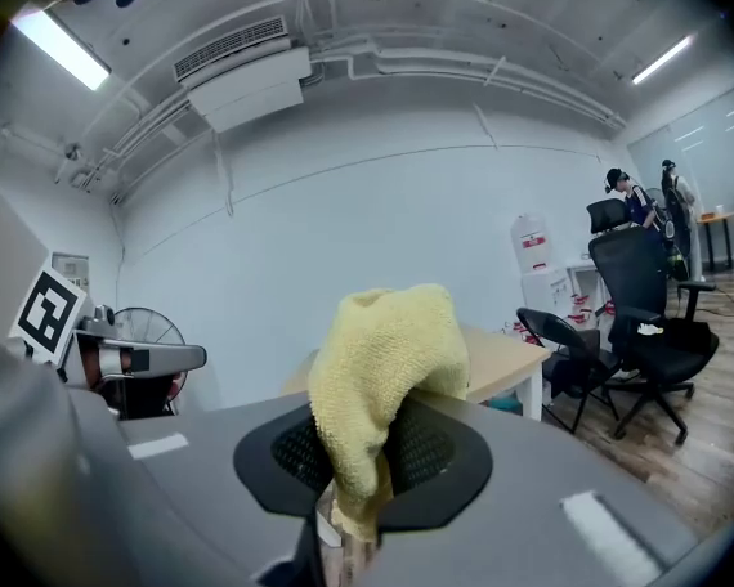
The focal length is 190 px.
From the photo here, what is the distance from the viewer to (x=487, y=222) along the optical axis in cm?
143.8

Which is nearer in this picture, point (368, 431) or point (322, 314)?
point (368, 431)

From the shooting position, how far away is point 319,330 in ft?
4.621

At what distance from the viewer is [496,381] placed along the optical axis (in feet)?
1.452

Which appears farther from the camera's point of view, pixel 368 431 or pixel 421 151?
pixel 421 151

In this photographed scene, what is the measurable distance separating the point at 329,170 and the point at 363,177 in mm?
295

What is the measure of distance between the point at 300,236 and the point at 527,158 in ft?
7.949

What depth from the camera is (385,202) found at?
1.430m

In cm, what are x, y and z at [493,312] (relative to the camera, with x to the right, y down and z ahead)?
(103.6, 15.4, 141.7)

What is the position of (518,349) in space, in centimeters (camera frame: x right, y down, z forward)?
(48.1, 18.0, 51.3)

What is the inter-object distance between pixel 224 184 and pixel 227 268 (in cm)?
79.3

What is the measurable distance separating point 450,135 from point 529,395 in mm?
2084

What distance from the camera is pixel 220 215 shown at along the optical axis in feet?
4.587

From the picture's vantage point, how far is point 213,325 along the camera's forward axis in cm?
138.6

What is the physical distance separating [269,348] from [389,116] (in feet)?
7.596

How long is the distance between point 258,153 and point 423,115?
1.613 metres

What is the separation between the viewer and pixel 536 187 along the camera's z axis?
1.446 meters

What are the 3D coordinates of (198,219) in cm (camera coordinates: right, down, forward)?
(-154.1, -67.5, 138.9)

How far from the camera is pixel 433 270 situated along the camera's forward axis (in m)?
1.429

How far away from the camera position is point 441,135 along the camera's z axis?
144.4cm

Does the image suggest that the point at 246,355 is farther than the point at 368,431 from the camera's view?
Yes
